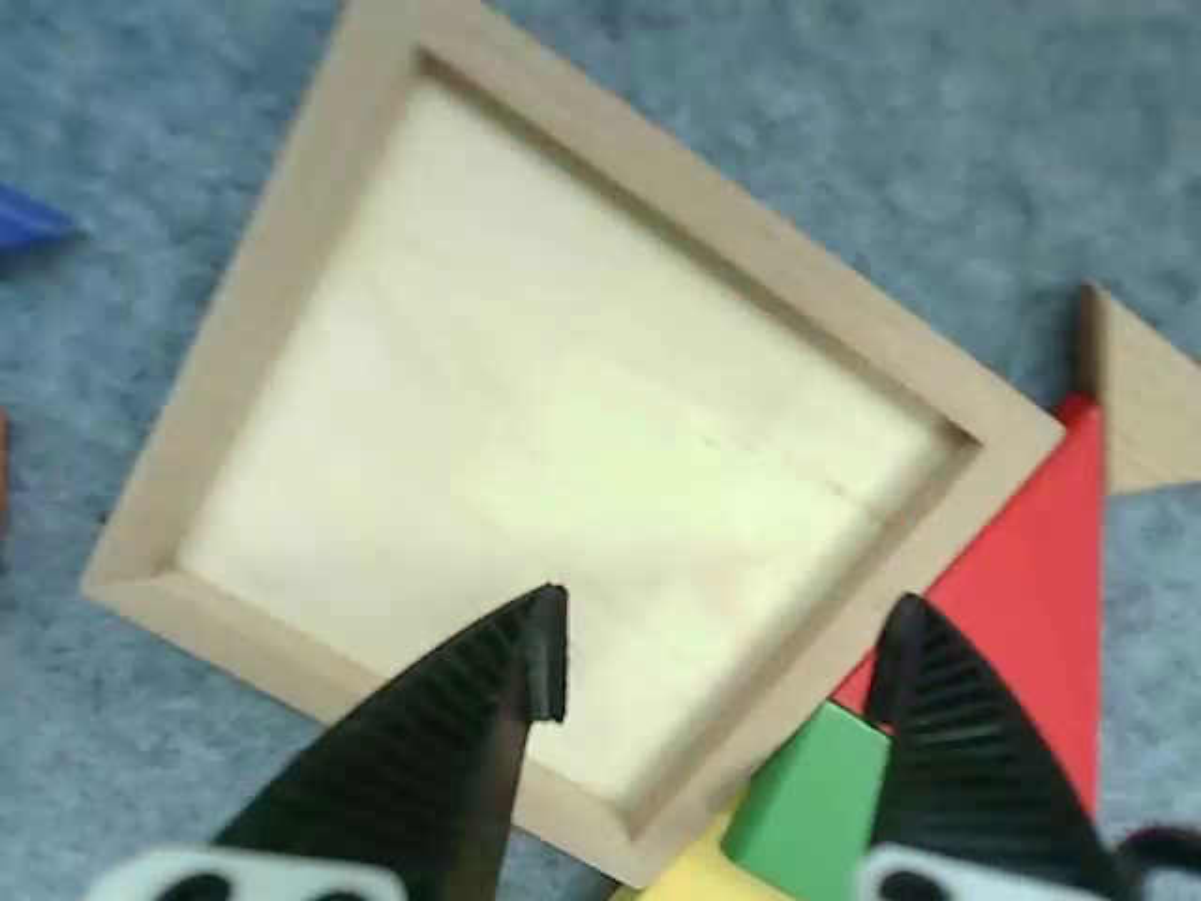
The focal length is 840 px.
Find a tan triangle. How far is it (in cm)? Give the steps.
Pixel: (1145, 383)
Endpoints: (1140, 320), (1140, 488)
Apparent span = 488 − 320 = 168 px
True span ≈ 2.8 cm
Depth = focal length × true span ÷ apparent span = 840 × 2.8 ÷ 168 = 14.0 cm
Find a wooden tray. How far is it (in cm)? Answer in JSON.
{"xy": [511, 351], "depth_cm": 14.0}
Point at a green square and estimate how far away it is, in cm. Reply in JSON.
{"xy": [798, 830], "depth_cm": 15.3}
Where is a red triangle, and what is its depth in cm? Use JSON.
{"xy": [1019, 592], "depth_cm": 14.4}
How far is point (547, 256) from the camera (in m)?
0.134
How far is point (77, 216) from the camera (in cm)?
13.4
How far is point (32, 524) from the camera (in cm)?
15.3
